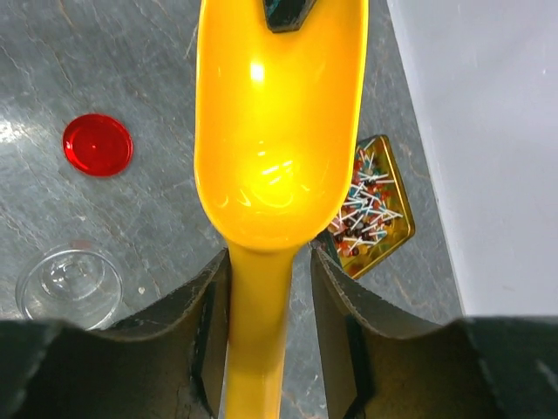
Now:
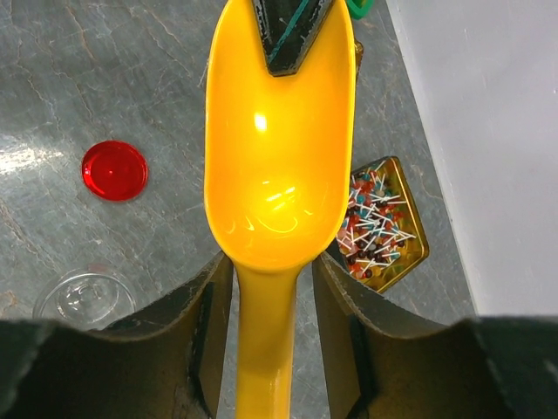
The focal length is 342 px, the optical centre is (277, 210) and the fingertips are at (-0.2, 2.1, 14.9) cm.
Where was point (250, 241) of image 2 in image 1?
[244, 216]
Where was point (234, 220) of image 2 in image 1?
[227, 193]
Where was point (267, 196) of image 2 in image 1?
[262, 169]
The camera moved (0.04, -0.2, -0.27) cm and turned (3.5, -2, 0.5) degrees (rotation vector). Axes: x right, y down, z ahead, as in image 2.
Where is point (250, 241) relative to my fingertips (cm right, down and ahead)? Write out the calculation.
In image 1: (244, 216)
Lens distortion: small
Corrected for the turn = (244, 216) rotated by (-3.5, 2, -0.5) degrees = (256, 237)
Disparity in x = 256 - 250 = 6 px, too small to triangulate
Depth by eye: about 13.2 cm
Right of the camera = (x - centre x) * depth / focal length = (250 - 277) * 13.2 / 342 = -1.0 cm
Down from the camera = (y - centre y) * depth / focal length = (241 - 210) * 13.2 / 342 = 1.2 cm
From the fingertips = (right, down, depth) - fingertips = (-1.0, 1.2, 13.2) - (-0.2, 2.1, 14.9) = (-0.8, -0.9, -1.7) cm
If I closed now, would that point be between the fingertips? no
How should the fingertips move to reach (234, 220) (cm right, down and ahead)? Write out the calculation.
In image 1: (227, 193)
Lens distortion: small
Corrected for the turn = (227, 193) rotated by (-3.5, 2, -0.5) degrees = (239, 214)
Disparity in y = 214 - 220 = -6 px, too small to triangulate
Depth by eye: about 13.5 cm
Right of the camera = (x - centre x) * depth / focal length = (234 - 277) * 13.5 / 342 = -1.7 cm
Down from the camera = (y - centre y) * depth / focal length = (220 - 210) * 13.5 / 342 = 0.4 cm
From the fingertips = (right, down, depth) - fingertips = (-1.7, 0.4, 13.5) - (-0.2, 2.1, 14.9) = (-1.5, -1.7, -1.4) cm
If I closed now, would that point be between the fingertips? no
